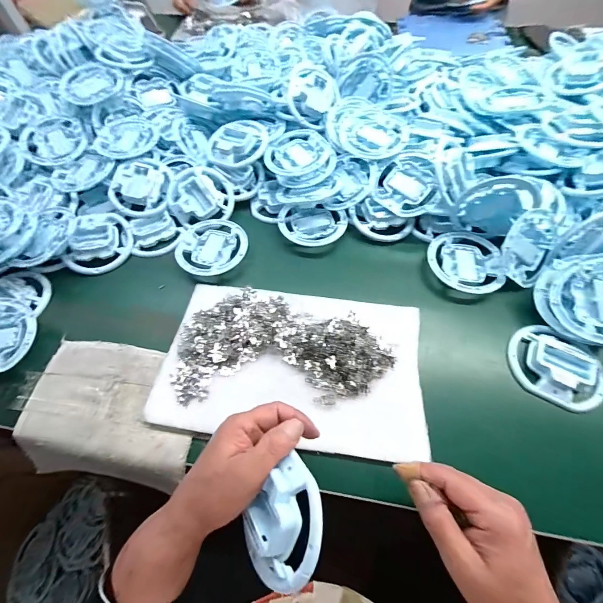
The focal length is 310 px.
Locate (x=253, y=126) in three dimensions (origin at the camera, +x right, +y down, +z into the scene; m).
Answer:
(-0.079, -0.288, 0.502)

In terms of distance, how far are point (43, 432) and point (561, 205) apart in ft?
2.45

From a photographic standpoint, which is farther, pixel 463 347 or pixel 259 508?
pixel 463 347

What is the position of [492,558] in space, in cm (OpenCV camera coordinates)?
(13.8, 18.4, 23.5)

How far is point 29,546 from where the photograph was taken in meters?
0.76

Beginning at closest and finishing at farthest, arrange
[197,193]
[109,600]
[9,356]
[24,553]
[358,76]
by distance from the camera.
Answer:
[109,600] → [9,356] → [197,193] → [358,76] → [24,553]

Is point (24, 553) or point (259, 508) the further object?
point (24, 553)

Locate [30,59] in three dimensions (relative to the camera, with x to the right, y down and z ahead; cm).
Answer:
(-56.9, -50.8, 62.2)

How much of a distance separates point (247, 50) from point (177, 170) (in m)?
0.40

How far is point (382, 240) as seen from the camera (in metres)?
0.49

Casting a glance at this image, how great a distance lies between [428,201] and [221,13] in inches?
41.69

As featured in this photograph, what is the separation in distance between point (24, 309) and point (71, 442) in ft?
0.68

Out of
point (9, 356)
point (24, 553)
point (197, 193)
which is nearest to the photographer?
point (9, 356)

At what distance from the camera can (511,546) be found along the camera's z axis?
234 millimetres

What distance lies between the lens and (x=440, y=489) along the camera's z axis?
264 mm

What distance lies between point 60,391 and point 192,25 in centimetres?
109.5

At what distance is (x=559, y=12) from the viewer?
1.08 m

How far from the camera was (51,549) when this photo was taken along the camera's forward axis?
73.6 centimetres

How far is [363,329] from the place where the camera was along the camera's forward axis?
0.40 meters

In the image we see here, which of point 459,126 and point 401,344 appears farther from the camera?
point 459,126

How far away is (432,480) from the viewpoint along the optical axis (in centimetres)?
26.7

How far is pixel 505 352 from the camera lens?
15.90 inches

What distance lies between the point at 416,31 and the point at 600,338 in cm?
102.5
